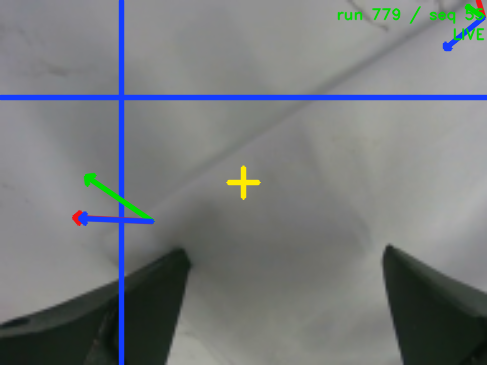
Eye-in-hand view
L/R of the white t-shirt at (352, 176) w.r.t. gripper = right
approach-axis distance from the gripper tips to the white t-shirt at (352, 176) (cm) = 3
